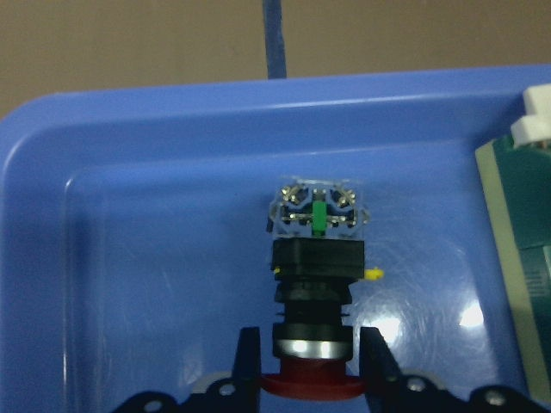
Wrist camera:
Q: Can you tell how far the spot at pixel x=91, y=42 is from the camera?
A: Roughly 209 mm
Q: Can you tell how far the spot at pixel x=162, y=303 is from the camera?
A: Roughly 184 mm
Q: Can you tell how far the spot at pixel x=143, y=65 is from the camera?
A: Roughly 208 mm
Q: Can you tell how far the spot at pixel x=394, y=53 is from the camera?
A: Roughly 219 mm
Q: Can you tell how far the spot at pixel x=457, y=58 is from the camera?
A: Roughly 221 mm
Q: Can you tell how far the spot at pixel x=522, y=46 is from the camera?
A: Roughly 226 mm
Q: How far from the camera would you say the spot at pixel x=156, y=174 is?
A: Roughly 195 mm
